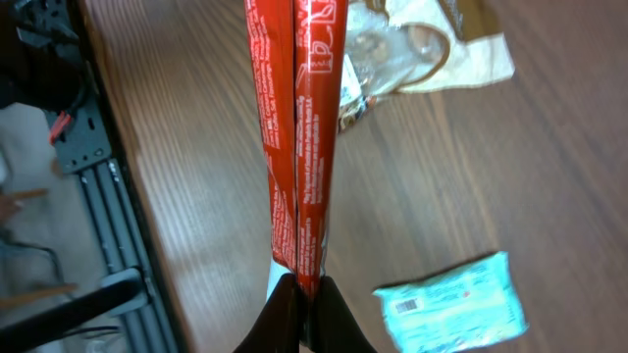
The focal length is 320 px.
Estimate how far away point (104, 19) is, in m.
0.41
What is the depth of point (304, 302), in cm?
8.3
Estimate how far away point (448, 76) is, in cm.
33.4
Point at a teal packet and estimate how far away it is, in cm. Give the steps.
Pixel: (452, 313)
Edge pixels: (388, 331), (515, 292)
Size in pixels = sqrt((515 - 388)^2 + (331 - 292)^2) = 133 px
Physical size: about 12.7 cm
Depth = focal length * physical size / size in pixels = 320 * 12.7 / 133 = 30.6 cm
